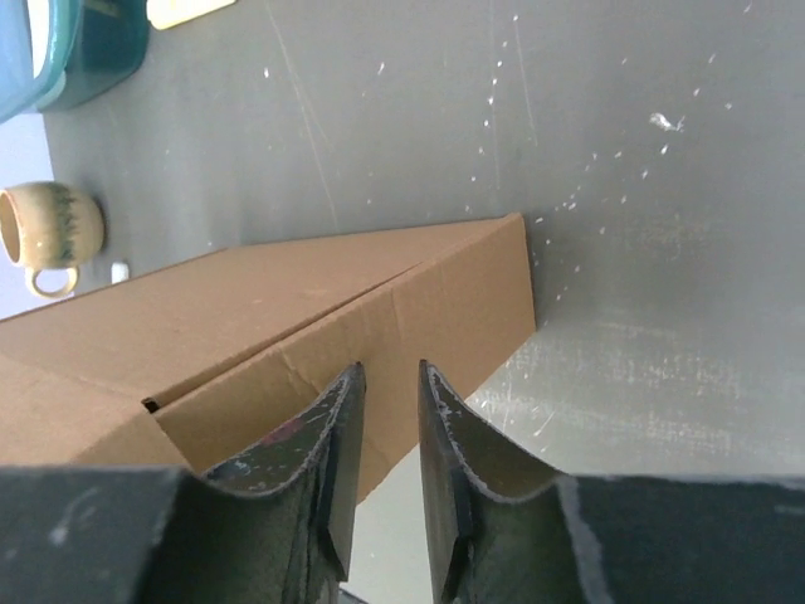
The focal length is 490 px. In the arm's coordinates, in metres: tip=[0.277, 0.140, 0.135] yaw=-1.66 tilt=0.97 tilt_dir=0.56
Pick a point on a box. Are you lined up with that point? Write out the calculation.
Box: at (171, 365)
Where the gripper would land, going straight down: (559, 320)
Gap right in the image ≈ -0.031 m
Gap up in the image ≈ 0.007 m (as if seen from straight overhead; perspective puts the point's pixel below the landing spot)
Image right, in the arm's axes = (cos(yaw), sin(yaw)) = (cos(-1.66), sin(-1.66)) = (-0.089, -0.996)
Image up, in the arm's axes = (-sin(yaw), cos(yaw)) = (0.996, -0.089)
Move = gap right * image right + gap up * image up = -0.031 * (-0.089, -0.996) + 0.007 * (0.996, -0.089) = (0.010, 0.030) m
New position = tip + move = (0.277, 0.140) + (0.010, 0.030) = (0.287, 0.170) m
Length of the move = sqrt(0.010^2 + 0.030^2) = 0.032 m
Lined up (within 0.02 m)? 0.032 >= 0.02, so no
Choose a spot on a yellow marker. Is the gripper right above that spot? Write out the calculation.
Yellow marker: at (169, 19)
Where the gripper would land, going straight down: (559, 320)
Gap right in the image ≈ -0.336 m
Gap up in the image ≈ 0.214 m
Image right, in the arm's axes = (cos(yaw), sin(yaw)) = (cos(-1.66), sin(-1.66)) = (-0.089, -0.996)
Image up, in the arm's axes = (-sin(yaw), cos(yaw)) = (0.996, -0.089)
Move = gap right * image right + gap up * image up = -0.336 * (-0.089, -0.996) + 0.214 * (0.996, -0.089) = (0.243, 0.316) m
New position = tip + move = (0.277, 0.140) + (0.243, 0.316) = (0.520, 0.456) m
Length of the move = sqrt(0.243^2 + 0.316^2) = 0.399 m
Lined up (within 0.02 m)? 0.399 >= 0.02, so no
